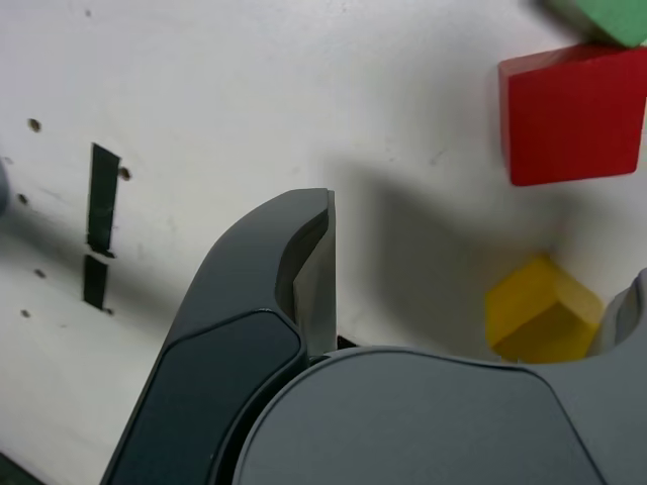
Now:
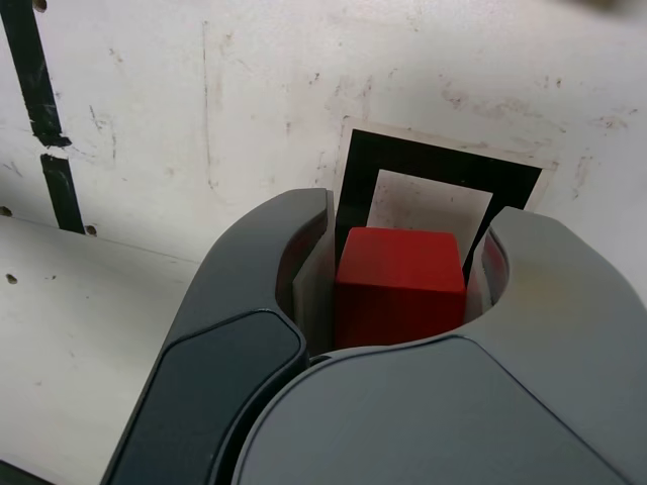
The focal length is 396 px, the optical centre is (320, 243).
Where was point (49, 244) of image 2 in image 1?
[69, 306]
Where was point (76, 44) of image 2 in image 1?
[143, 208]
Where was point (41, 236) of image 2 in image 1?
[65, 299]
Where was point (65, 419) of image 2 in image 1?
[33, 414]
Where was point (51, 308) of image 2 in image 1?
[52, 343]
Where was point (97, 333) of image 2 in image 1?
[87, 371]
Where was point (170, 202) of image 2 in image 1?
hidden
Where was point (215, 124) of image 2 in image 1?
hidden
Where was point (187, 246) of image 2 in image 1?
hidden
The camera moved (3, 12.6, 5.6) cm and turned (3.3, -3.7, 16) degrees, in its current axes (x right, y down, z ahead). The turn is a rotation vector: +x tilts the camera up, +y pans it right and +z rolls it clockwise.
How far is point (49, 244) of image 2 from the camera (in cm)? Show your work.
In image 1: (69, 306)
Lens distortion: small
Without the rotation = (69, 306) rotated by (-3.3, 3.7, -16) degrees = (129, 389)
Parallax in y = 389 - 244 = 145 px
Pixels from centre = 389 - 243 = 146 px
Depth = (focal length × move down - pixels from centre × move ahead) / parallax = (396 × 12.6 - 146 × 5.6) / 145 = (4989.6 - 817.6) / 145 = 4172 / 145 = 28.8 cm
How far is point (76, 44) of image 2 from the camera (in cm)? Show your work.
In image 1: (143, 208)
Lens distortion: small
Without the rotation = (143, 208) rotated by (-3.3, 3.7, -16) degrees = (173, 277)
Parallax in y = 277 - 44 = 233 px
Pixels from centre = 277 - 243 = 34 px
Depth = (focal length × move down - pixels from centre × move ahead) / parallax = (396 × 12.6 - 34 × 5.6) / 233 = (4989.6 - 190.4) / 233 = 4799.2 / 233 = 20.6 cm
